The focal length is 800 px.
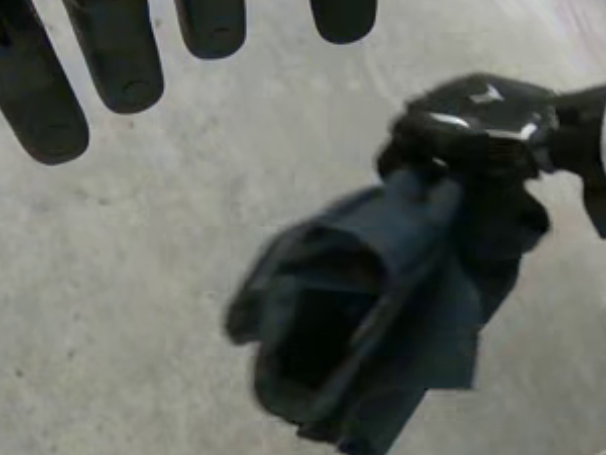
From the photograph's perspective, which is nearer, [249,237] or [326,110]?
[249,237]

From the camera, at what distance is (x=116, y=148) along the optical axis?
0.937 m

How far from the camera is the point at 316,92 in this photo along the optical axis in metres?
1.259

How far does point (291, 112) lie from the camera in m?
1.196

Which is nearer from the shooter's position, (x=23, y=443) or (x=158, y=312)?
(x=23, y=443)

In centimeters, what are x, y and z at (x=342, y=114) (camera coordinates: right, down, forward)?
(6.4, -17.5, 128.0)

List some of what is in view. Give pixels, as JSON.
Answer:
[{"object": "dark navy cloth", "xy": [360, 312]}]

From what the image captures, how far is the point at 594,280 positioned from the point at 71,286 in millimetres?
1219

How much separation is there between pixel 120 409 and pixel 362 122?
68.9 cm

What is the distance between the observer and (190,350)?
0.879 m

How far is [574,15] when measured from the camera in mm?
2299

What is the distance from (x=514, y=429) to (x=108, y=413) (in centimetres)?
72.2

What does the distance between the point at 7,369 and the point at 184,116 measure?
1.393 feet

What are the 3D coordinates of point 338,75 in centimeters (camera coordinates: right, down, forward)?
(6.0, -24.1, 132.4)

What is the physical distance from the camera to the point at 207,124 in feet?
3.472

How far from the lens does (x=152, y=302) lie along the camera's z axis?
875mm

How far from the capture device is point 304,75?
1.256 m

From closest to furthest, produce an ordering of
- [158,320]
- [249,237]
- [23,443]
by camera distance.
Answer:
1. [23,443]
2. [158,320]
3. [249,237]
